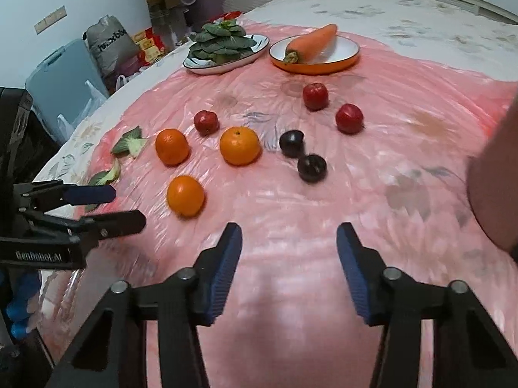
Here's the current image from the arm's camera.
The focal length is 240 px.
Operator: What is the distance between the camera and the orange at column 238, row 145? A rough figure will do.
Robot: 244 mm.
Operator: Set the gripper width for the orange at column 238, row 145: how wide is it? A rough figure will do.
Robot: 44 mm.
